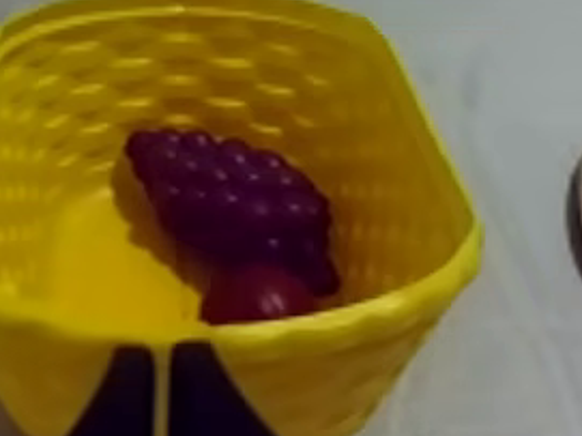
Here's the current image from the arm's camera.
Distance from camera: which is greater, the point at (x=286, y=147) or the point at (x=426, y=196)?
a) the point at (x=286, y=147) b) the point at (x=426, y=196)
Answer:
a
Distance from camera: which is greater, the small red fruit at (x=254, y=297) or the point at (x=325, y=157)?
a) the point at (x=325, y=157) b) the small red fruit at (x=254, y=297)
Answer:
a
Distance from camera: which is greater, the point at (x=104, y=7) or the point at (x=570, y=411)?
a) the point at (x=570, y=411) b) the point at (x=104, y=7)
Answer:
b
